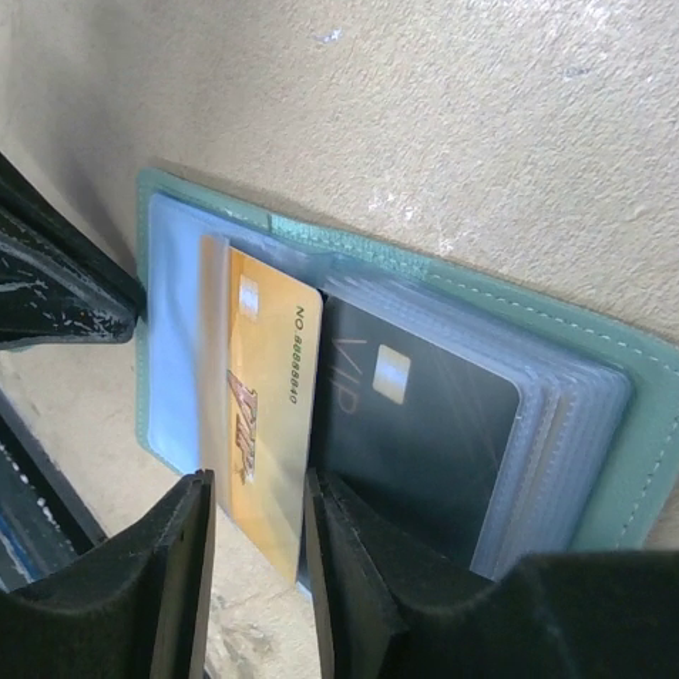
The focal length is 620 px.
fingertip advance needed to reach the tan credit card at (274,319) ... 2.9 cm
left/right shift for the tan credit card ... Right 0.4 cm
